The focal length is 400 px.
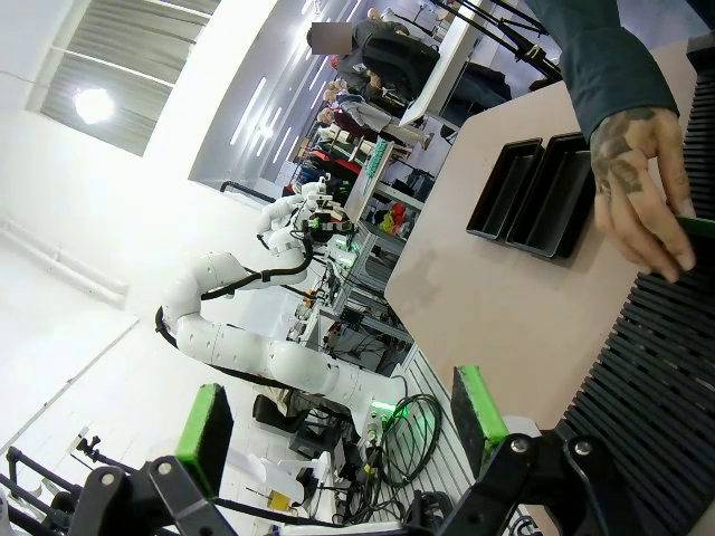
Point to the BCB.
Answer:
(697, 228)

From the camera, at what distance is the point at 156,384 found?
3079 millimetres

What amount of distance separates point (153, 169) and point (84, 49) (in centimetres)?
181.8

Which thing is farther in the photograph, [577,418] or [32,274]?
[32,274]

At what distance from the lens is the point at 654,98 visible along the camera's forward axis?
0.726 ft

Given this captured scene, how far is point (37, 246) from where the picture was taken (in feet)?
11.654

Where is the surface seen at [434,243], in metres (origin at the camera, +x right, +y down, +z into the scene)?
(0.183, -0.081, 0.967)

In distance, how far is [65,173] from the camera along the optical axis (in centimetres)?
353.9

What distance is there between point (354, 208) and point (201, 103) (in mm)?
2286

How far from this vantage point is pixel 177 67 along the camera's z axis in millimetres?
3609

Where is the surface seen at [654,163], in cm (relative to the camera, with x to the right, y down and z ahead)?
(33.8, -13.0, 36.2)

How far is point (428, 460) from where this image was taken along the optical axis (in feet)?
2.719

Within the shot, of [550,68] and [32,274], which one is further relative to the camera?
[32,274]

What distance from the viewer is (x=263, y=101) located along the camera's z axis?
4.934 metres

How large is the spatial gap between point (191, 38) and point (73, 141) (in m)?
1.722

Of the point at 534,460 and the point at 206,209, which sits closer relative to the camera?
the point at 534,460

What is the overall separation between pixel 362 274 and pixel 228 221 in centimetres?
194.7

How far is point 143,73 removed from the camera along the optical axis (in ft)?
11.605
